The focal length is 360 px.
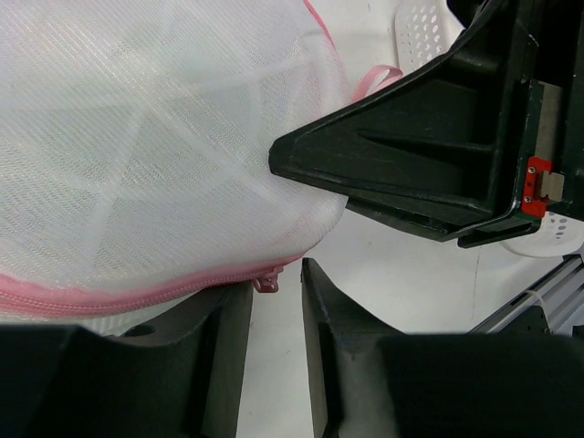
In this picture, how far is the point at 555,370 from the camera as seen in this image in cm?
3.1

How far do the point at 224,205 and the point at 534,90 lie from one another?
111 mm

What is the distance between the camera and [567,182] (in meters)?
0.112

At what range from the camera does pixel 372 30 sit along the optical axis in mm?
417

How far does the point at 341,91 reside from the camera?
0.482 feet

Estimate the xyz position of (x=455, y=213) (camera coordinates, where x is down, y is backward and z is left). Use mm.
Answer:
(-3, -124, -57)

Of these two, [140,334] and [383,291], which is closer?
[140,334]

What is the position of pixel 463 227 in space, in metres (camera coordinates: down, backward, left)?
(0.002, -0.136, -0.066)

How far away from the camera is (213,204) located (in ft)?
0.396

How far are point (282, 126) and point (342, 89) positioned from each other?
33 millimetres

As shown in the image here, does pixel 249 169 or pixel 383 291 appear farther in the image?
pixel 383 291

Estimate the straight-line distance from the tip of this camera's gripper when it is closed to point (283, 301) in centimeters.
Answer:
15.1

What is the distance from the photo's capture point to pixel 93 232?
105 mm

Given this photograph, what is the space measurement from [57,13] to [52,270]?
0.250 feet

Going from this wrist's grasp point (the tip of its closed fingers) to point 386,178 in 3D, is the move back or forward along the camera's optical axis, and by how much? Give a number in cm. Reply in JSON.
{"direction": "back", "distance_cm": 1.9}

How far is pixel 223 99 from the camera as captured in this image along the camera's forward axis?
0.125 metres

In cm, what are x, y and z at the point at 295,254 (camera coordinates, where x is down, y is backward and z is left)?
(1.2, -13.4, -0.2)

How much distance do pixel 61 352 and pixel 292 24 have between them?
0.470 feet

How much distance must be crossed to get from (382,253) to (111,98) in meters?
0.301

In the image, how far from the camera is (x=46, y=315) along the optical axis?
0.340ft

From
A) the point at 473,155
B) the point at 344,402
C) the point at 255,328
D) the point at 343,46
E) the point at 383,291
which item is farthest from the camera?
the point at 343,46

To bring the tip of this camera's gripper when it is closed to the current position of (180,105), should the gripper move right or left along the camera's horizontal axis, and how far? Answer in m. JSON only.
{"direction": "left", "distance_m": 0.030}

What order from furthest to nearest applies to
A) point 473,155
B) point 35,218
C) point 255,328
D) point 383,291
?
point 383,291 → point 255,328 → point 473,155 → point 35,218

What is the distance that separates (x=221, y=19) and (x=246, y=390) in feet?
0.788

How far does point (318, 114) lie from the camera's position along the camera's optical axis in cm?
14.2

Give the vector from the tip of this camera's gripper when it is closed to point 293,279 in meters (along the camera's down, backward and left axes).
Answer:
(0.031, -0.152, -0.008)
